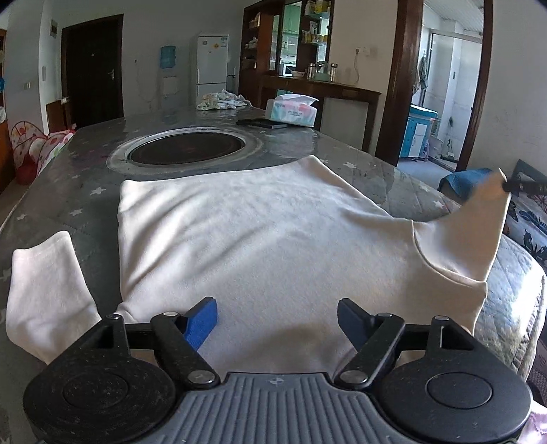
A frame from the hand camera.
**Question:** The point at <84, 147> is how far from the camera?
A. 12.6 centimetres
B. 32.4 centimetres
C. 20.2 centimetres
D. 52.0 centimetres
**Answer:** D

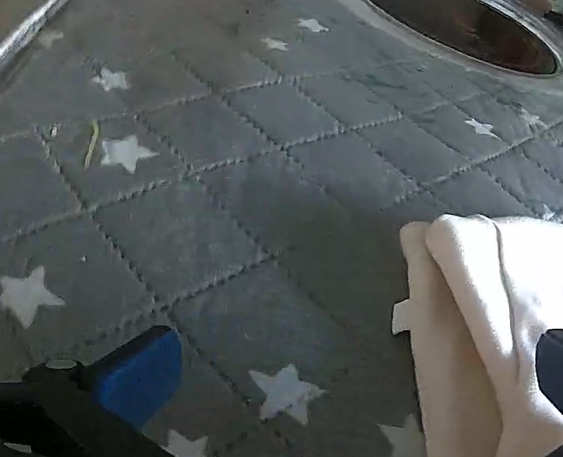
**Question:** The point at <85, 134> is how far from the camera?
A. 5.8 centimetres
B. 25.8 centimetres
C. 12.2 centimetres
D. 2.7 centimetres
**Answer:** B

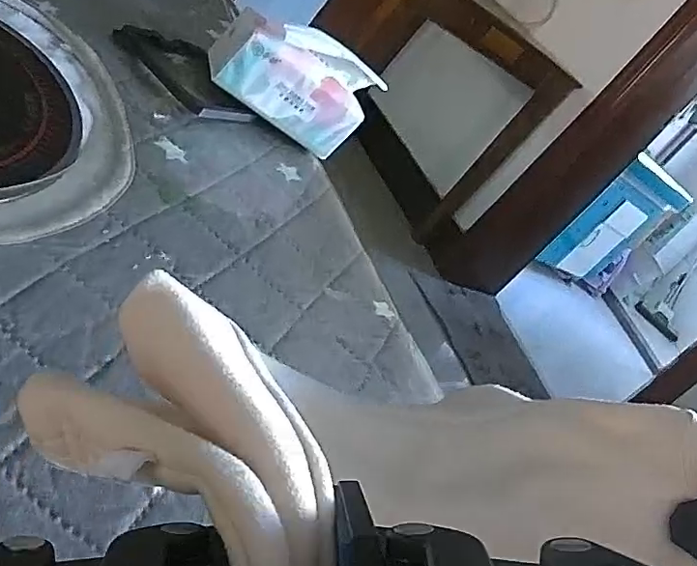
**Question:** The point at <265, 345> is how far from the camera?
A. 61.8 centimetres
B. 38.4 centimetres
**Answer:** B

